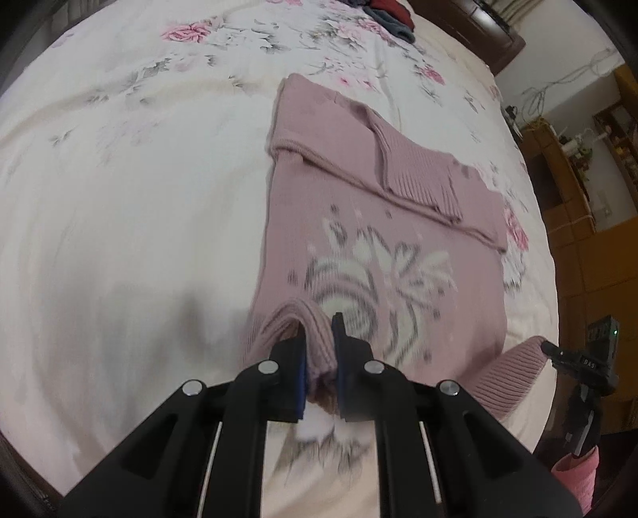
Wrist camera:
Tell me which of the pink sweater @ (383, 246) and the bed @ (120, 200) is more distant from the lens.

pink sweater

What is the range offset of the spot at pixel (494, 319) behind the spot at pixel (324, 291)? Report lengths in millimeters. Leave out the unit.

109

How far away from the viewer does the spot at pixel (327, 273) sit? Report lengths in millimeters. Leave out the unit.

232

